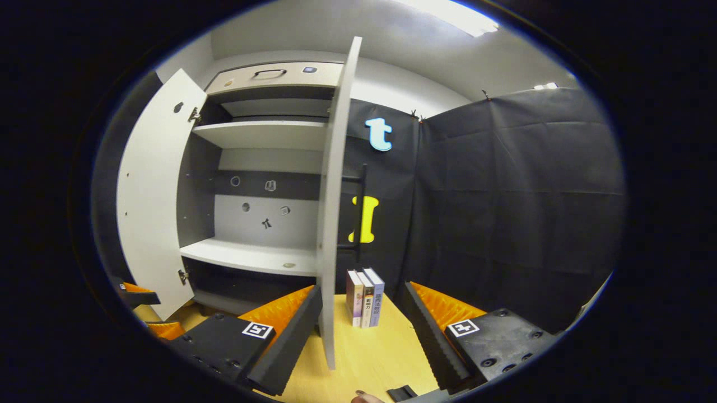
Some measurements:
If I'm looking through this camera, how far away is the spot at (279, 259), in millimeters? 503 mm.
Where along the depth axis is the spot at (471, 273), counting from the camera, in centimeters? 74.8 cm.
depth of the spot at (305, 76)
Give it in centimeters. 40.6 cm.
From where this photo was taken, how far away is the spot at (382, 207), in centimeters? 111.3 cm.
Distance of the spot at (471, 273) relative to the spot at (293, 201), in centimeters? 95.2 cm.
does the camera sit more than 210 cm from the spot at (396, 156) No.
